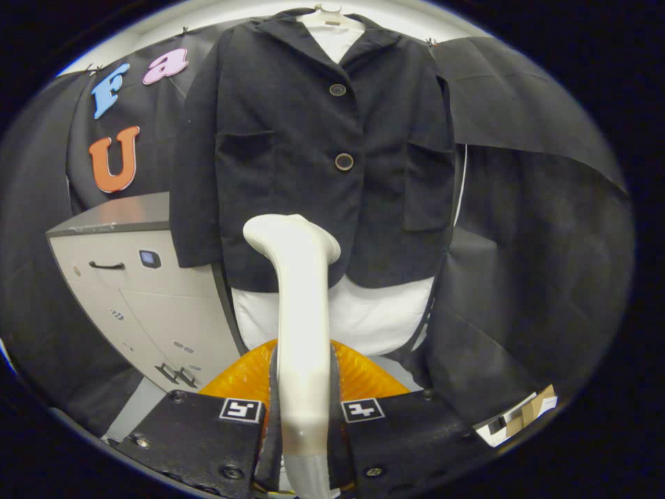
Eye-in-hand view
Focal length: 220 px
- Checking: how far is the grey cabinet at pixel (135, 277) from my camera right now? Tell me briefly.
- Roughly 11.4 in.
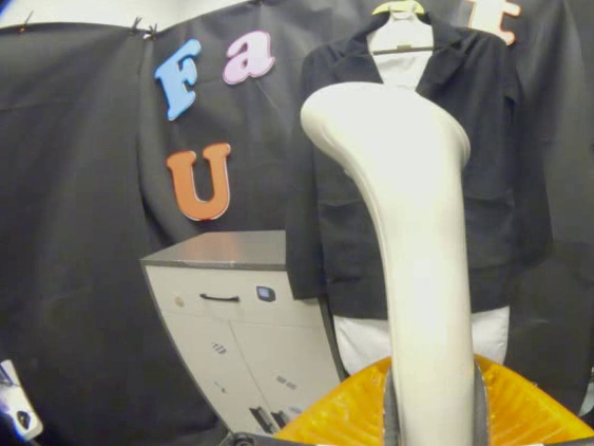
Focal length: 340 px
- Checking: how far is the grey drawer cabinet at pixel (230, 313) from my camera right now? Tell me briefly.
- Roughly 30.7 in.
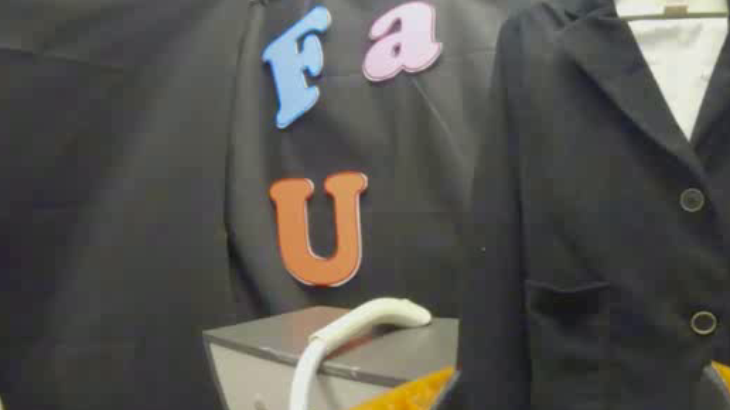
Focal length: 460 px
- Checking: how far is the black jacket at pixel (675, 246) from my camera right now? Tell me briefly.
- Roughly 12.8 in.
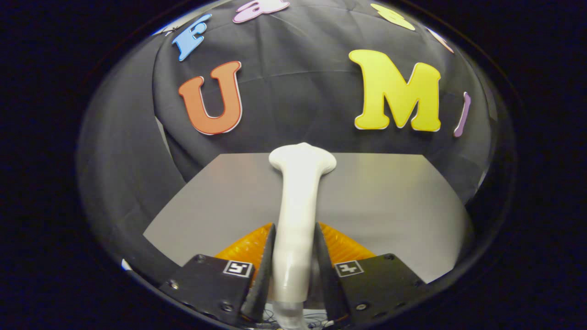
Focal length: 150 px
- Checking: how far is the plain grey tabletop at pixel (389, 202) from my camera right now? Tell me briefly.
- Roughly 5.9 in.
